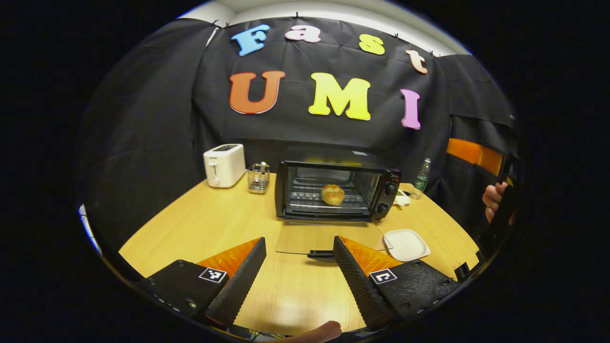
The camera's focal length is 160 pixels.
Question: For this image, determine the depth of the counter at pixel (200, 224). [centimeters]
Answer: about 35.2 cm

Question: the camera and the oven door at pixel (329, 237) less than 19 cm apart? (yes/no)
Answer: no

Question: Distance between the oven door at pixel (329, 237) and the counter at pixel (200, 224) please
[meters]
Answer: about 0.372 m

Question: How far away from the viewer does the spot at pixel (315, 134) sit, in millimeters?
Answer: about 786 mm

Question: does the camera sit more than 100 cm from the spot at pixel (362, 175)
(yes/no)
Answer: no

